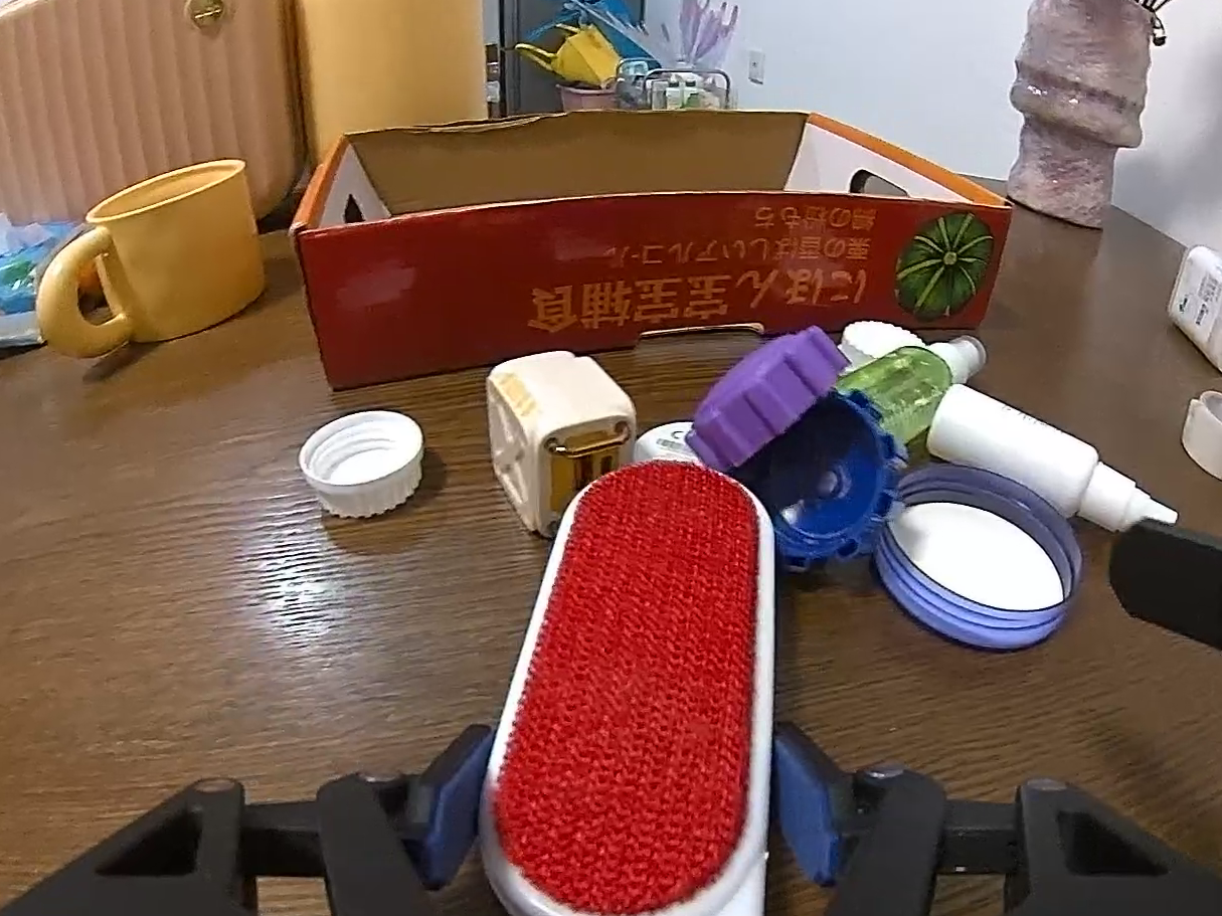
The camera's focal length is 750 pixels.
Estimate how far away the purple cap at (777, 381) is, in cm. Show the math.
Real span ≈ 4.9 cm
Endpoints: (698, 455), (827, 335)
Span in the image = √((827 − 698)² + (455 − 335)²) = 176 px
Distance from the camera = focal length × real span ÷ span in the image = 750 × 4.9 ÷ 176 = 20.9 cm
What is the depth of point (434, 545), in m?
0.224
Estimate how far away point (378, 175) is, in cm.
42.4
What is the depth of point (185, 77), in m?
0.364
